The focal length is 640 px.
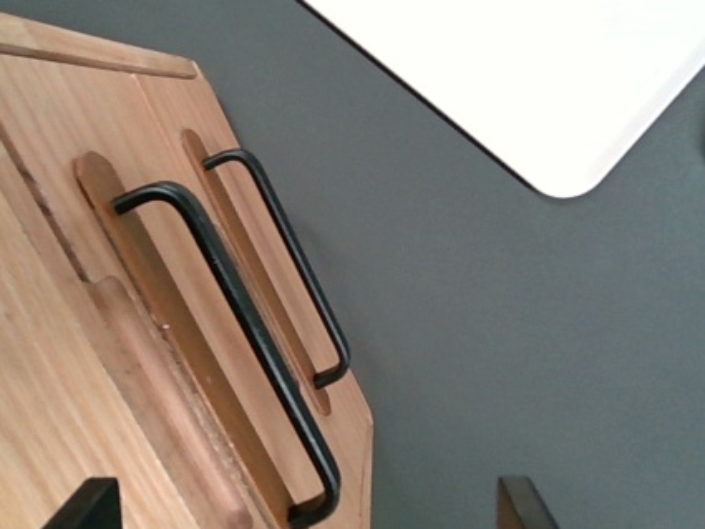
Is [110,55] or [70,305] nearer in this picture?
[70,305]

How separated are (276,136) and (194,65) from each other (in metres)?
0.084

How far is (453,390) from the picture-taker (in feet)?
1.862

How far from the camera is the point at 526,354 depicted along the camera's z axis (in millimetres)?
554

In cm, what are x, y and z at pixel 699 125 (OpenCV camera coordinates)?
(26.9, -10.8, 49.7)

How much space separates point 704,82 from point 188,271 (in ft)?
1.373

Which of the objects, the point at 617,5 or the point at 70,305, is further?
the point at 617,5

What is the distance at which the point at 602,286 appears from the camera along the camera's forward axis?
1.753ft

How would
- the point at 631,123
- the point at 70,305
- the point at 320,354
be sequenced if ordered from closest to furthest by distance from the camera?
the point at 70,305, the point at 320,354, the point at 631,123

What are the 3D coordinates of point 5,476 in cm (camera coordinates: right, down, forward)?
(-12.4, 7.6, 22.4)

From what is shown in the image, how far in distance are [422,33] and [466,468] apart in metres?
0.380

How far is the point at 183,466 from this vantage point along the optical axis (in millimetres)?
226

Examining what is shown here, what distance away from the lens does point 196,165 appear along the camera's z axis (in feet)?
1.261

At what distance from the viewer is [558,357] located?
553 millimetres

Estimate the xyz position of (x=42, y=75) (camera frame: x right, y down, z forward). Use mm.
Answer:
(-124, -75, 251)

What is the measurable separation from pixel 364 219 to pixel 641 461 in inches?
13.06

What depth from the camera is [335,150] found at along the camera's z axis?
52.0 centimetres

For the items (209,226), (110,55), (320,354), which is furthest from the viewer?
(320,354)

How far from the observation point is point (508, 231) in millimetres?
528

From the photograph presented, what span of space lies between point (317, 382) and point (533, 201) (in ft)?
0.764

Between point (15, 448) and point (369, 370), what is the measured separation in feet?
1.226

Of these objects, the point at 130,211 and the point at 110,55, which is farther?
the point at 110,55

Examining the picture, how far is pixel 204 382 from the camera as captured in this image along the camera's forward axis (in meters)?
0.266
